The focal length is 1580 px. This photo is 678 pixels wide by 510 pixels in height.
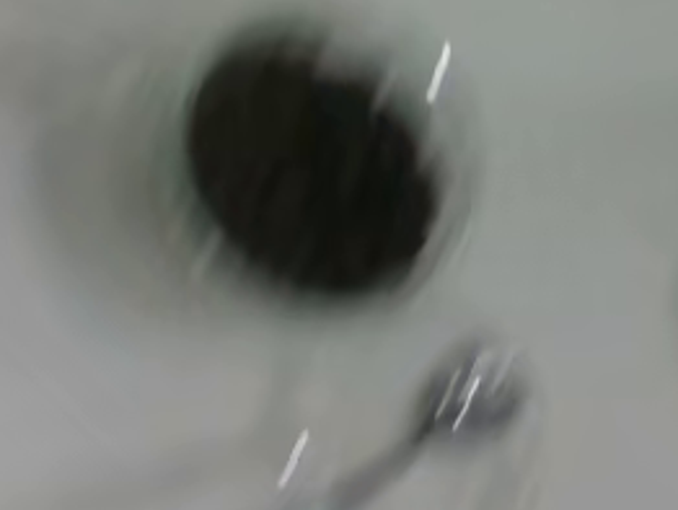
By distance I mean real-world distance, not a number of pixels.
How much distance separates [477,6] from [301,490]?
170 mm

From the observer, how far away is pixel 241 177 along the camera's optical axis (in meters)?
0.40

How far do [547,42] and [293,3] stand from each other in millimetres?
95

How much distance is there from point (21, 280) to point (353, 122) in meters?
0.10

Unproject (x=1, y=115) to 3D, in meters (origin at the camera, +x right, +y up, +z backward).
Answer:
(-0.093, 0.039, -0.451)

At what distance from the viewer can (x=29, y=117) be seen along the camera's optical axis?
45.4 cm

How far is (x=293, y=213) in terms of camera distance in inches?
15.95

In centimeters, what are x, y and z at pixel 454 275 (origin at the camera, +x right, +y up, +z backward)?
(3.7, -0.7, -50.7)

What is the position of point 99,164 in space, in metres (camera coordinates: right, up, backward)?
(-0.068, 0.026, -0.461)

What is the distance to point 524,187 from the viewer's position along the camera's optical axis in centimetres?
52.3

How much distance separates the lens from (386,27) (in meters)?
0.51

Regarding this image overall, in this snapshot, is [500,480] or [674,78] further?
[674,78]

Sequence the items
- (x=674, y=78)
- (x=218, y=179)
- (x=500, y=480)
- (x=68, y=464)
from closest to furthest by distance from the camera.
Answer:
(x=218, y=179), (x=68, y=464), (x=500, y=480), (x=674, y=78)

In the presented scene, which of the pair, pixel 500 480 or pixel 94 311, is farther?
pixel 500 480

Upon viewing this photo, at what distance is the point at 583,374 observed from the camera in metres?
0.52

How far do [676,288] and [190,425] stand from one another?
0.18 m

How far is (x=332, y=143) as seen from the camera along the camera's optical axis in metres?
0.41

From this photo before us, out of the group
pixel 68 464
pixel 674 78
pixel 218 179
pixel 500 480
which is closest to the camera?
pixel 218 179

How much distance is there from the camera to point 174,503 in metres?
0.46

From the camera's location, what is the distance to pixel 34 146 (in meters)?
0.45

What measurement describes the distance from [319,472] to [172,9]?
14.5cm

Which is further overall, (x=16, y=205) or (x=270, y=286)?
(x=16, y=205)

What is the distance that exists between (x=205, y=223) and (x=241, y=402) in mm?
90
